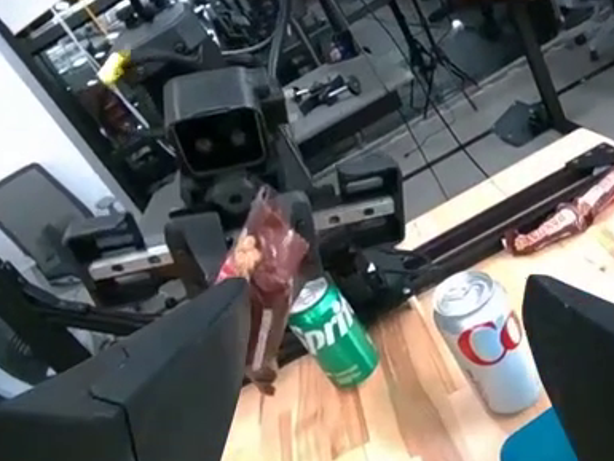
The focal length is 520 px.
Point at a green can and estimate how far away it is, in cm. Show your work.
Position in the image: (326, 326)
Edge pixels: (308, 350), (355, 317)
Span in pixels = sqrt((355 - 308)**2 + (350 - 317)**2) = 57 px
Physical span ~ 6.1 cm
Distance = focal length * physical span / span in pixels = 520 * 6.1 / 57 = 55.6 cm
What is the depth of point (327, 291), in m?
0.547
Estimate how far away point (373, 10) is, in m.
3.403
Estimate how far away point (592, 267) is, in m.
0.555
